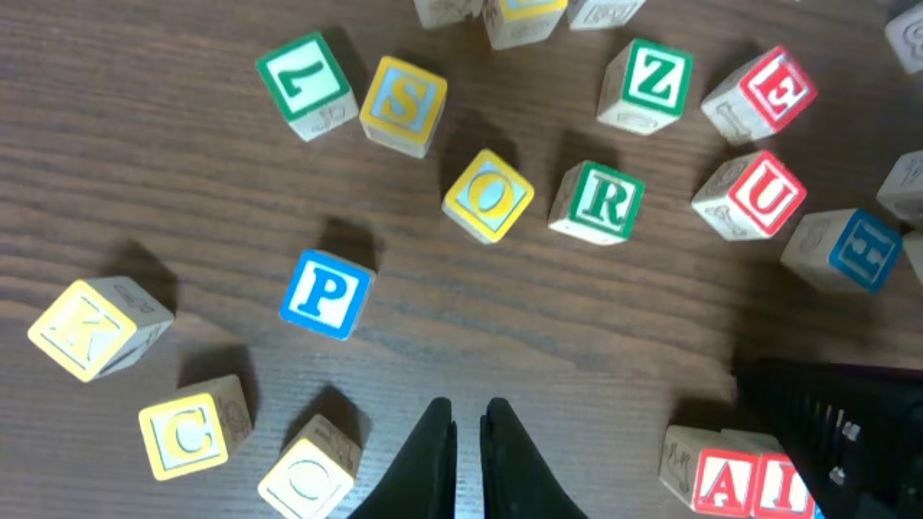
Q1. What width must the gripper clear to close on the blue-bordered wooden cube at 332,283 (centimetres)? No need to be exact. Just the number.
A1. 3

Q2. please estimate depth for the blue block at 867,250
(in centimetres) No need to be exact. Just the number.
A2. 22

